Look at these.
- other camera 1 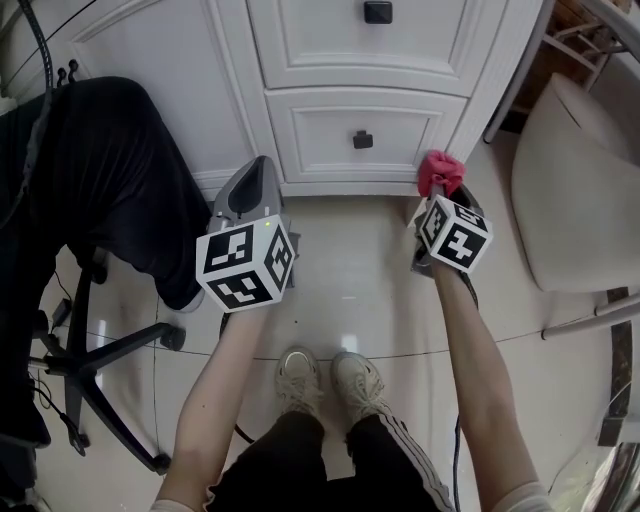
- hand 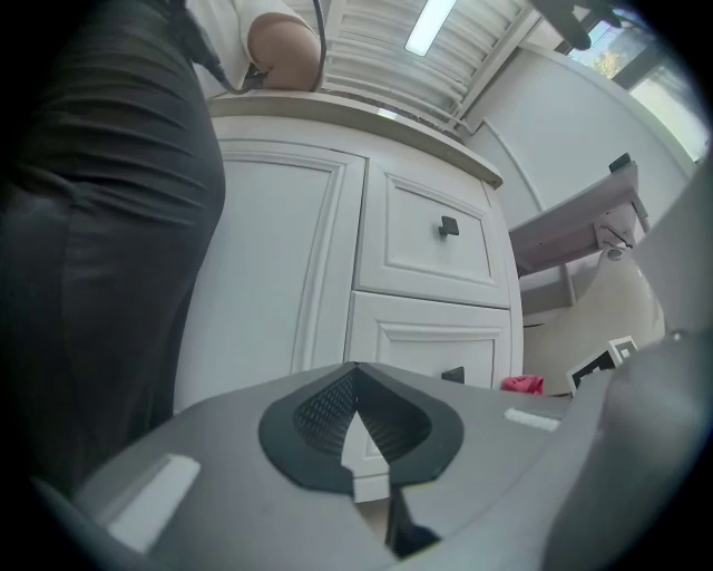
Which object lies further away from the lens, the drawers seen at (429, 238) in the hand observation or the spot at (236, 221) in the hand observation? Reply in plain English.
That's the drawers seen at (429, 238) in the hand observation.
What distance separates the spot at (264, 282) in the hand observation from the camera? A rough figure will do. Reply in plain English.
The spot at (264, 282) in the hand observation sits about 165 millimetres away.
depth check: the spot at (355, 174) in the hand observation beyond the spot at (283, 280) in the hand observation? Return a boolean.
True
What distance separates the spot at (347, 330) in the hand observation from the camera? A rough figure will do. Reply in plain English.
About 169 millimetres.
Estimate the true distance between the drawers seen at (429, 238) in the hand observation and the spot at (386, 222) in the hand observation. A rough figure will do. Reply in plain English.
It's about 71 millimetres.
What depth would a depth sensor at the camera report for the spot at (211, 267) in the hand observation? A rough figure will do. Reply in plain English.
The depth is 154 millimetres.
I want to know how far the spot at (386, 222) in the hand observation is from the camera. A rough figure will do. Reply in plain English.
I'd say 216 millimetres.
